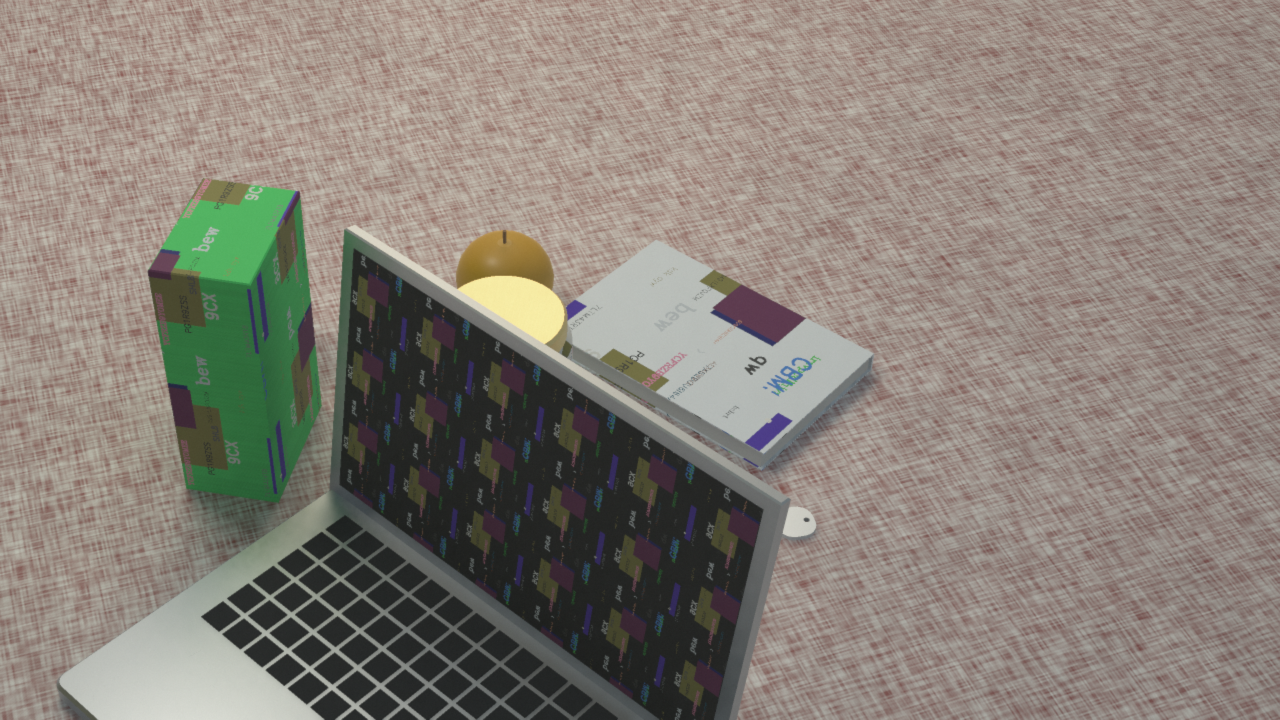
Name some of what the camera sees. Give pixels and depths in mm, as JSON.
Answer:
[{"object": "book", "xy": [712, 353], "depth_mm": 1230}]

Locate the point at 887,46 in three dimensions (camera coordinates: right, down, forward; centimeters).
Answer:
(21.6, -27.3, 156.6)

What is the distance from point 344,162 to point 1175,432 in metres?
0.655

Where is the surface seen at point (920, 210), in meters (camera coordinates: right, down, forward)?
(0.217, -0.116, 1.389)

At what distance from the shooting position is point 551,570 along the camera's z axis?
1.007 m

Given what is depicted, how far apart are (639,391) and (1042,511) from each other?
0.905 ft

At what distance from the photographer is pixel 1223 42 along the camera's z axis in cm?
159.6

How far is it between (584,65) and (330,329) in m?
0.390

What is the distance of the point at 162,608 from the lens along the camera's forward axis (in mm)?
1047

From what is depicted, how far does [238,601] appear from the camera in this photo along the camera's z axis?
105.2 cm

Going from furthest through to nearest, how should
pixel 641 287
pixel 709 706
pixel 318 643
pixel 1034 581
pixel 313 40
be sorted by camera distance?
pixel 313 40, pixel 641 287, pixel 1034 581, pixel 318 643, pixel 709 706

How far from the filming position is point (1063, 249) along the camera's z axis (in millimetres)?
1360

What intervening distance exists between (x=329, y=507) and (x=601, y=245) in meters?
0.331

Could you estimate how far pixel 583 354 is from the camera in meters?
1.231

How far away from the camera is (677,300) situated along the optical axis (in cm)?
127.1

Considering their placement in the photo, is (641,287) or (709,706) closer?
(709,706)

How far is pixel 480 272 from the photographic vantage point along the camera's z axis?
4.022ft

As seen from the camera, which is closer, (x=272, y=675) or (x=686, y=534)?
(x=686, y=534)
